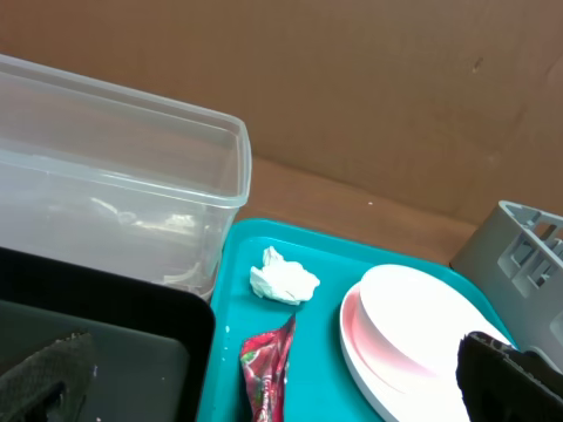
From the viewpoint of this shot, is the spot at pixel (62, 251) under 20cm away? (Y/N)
N
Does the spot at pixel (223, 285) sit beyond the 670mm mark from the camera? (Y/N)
N
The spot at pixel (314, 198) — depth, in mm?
552mm
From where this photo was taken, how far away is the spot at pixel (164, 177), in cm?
43.5cm
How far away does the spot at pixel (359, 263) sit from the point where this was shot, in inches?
17.2in
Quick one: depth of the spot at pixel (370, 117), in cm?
57.9cm
